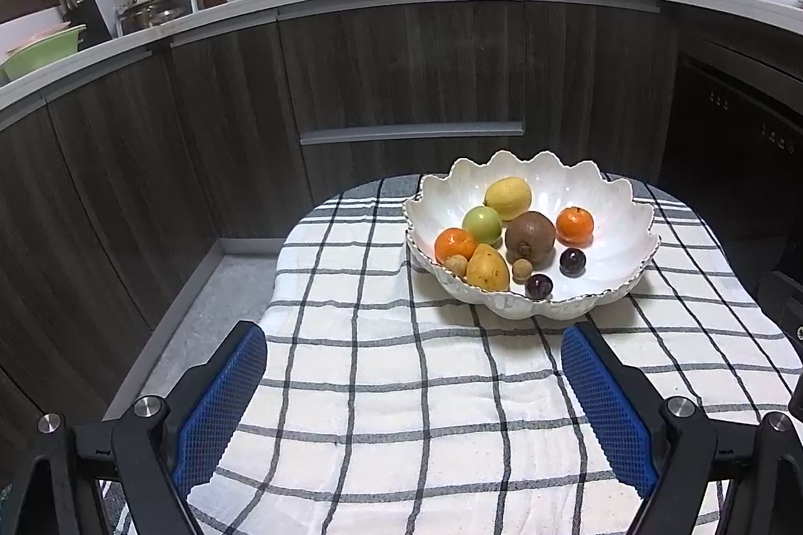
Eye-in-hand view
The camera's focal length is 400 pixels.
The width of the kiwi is 5.5 cm.
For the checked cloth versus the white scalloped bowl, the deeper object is the white scalloped bowl.
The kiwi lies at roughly 40.6 cm from the camera.
